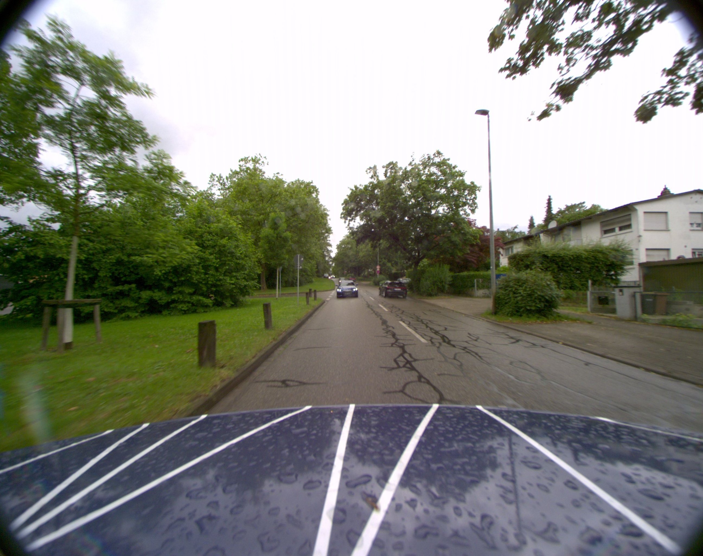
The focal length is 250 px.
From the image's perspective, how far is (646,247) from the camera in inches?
659

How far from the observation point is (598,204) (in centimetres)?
5129

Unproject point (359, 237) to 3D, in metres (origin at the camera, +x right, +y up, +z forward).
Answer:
(0.67, 4.65, 26.51)

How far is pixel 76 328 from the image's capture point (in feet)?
31.5

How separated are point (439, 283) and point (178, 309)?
55.8ft

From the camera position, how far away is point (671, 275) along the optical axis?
12072 millimetres

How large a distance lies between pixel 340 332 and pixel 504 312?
667cm

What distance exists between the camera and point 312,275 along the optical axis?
52.3 metres

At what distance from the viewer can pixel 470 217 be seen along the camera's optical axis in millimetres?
19364

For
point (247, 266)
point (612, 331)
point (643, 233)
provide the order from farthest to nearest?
point (643, 233) > point (247, 266) > point (612, 331)

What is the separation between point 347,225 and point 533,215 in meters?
72.0

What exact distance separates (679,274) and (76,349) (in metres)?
22.7

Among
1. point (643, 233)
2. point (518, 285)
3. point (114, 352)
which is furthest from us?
point (643, 233)

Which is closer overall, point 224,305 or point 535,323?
point 535,323

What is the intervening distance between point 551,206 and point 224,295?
5394 cm

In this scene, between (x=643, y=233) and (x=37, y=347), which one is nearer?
(x=37, y=347)

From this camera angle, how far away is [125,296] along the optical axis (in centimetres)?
1065

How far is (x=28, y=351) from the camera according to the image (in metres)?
5.43

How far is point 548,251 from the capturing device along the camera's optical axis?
1409 cm

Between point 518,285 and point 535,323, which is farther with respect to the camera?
point 518,285

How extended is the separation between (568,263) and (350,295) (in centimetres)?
1407

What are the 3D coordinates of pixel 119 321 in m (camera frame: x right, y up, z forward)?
(-9.44, -1.62, 9.97)

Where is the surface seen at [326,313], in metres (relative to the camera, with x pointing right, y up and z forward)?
(-1.30, -1.63, 12.22)
